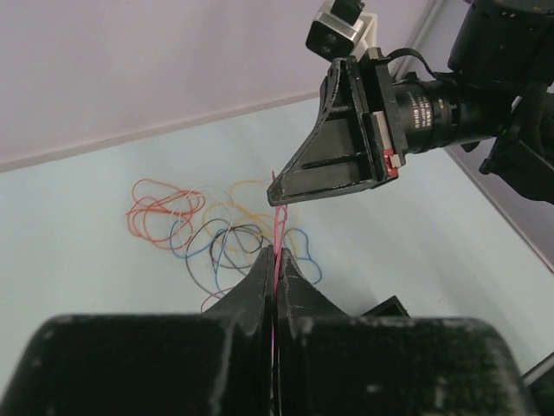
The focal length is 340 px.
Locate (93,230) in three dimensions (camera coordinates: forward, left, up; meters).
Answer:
(0.575, 0.320, -0.034)

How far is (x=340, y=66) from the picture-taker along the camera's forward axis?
254mm

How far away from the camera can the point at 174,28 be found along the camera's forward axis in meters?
0.564

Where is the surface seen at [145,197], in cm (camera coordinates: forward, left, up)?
(62.3, 24.8, 2.5)

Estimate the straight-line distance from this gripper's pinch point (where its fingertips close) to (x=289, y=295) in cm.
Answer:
6.1

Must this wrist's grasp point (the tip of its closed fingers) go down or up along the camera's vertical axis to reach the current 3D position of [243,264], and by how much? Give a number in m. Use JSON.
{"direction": "down", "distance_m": 0.076}

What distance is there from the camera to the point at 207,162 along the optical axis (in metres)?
0.684

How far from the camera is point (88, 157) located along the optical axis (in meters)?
0.646

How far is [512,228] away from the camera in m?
0.733

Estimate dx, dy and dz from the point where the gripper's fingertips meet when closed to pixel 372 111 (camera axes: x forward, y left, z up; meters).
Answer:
(0.106, -0.072, 0.093)

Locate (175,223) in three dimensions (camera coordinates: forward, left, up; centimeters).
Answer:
(60.7, 18.8, -2.2)

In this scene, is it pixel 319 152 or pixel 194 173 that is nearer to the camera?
pixel 319 152

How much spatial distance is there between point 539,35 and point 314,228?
18.47 inches

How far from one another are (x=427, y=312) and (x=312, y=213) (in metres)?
0.274

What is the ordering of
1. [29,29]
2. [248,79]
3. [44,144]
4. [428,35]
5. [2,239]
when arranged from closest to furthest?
[29,29], [2,239], [44,144], [248,79], [428,35]

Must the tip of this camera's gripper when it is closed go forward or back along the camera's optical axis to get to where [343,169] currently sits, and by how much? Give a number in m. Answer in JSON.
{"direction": "forward", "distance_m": 0.106}

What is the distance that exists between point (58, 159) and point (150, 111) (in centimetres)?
19.4

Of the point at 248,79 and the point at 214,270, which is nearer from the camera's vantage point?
the point at 214,270

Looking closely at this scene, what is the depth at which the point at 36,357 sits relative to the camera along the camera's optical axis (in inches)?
1.26

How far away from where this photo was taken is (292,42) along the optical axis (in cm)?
70.5

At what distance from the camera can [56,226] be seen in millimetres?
569

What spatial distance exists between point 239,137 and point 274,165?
10.2 cm

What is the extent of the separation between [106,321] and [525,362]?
751 millimetres

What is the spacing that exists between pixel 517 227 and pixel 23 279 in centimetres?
95.9

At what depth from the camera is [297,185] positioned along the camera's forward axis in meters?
0.254

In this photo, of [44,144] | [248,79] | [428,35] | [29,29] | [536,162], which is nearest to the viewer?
[536,162]

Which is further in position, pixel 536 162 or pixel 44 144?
pixel 44 144
